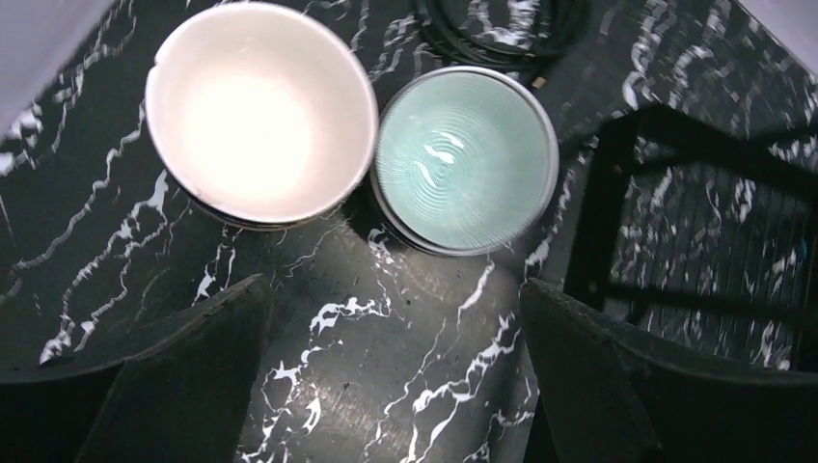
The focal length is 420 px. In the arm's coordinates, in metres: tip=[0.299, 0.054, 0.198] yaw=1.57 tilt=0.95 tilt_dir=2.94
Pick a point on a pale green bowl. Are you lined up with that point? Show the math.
Pale green bowl: at (467, 158)
Where the gripper would land, going straight down: (334, 269)
Gap right in the picture: about 0.071 m
Gap up in the picture: about 0.072 m
Picture right, in the arm's axes = (cos(yaw), sin(yaw)) = (cos(1.57), sin(1.57)) = (0.001, 1.000)
Picture up, in the arm's axes = (-sin(yaw), cos(yaw)) = (-1.000, 0.001)
Move = gap right * picture right + gap up * picture up = 0.071 * (0.001, 1.000) + 0.072 * (-1.000, 0.001) = (-0.072, 0.071) m
New position = tip + move = (0.299, 0.054) + (-0.072, 0.071) = (0.227, 0.125) m
Length of the move = sqrt((-0.072)^2 + 0.071^2) = 0.101 m
Lined up (within 0.02 m)? 0.101 >= 0.02, so no
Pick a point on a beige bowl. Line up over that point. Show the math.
Beige bowl: at (262, 106)
Where the gripper would land, going straight down: (334, 269)
Gap right in the picture: about -0.051 m
Gap up in the picture: about 0.090 m
Picture right, in the arm's axes = (cos(yaw), sin(yaw)) = (cos(1.57), sin(1.57)) = (0.001, 1.000)
Picture up, in the arm's axes = (-sin(yaw), cos(yaw)) = (-1.000, 0.001)
Move = gap right * picture right + gap up * picture up = -0.051 * (0.001, 1.000) + 0.090 * (-1.000, 0.001) = (-0.090, -0.051) m
New position = tip + move = (0.299, 0.054) + (-0.090, -0.051) = (0.209, 0.003) m
Length of the move = sqrt((-0.090)^2 + (-0.051)^2) = 0.103 m
Lined up before the move (within 0.02 m)? 0.103 >= 0.02, so no
